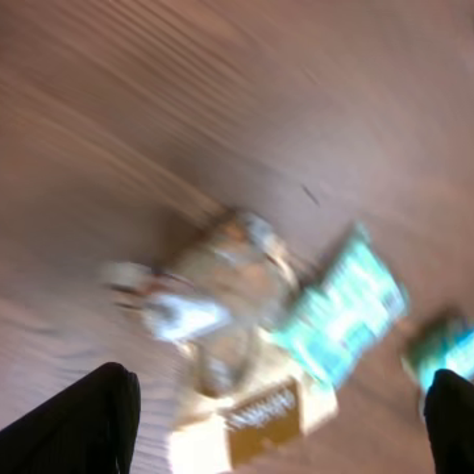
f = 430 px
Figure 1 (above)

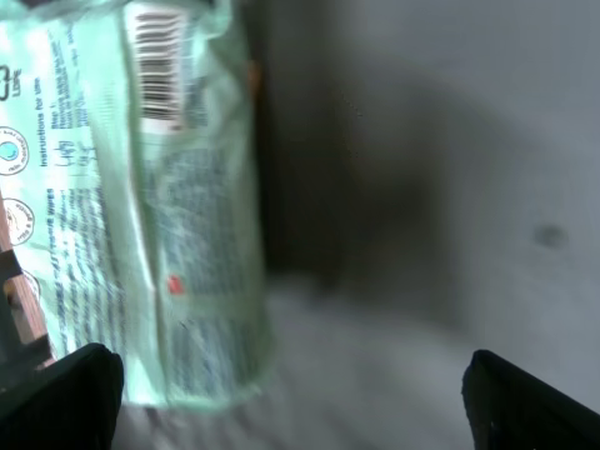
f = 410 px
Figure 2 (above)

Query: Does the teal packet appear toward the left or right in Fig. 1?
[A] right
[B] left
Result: A
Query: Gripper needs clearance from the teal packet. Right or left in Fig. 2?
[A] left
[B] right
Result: B
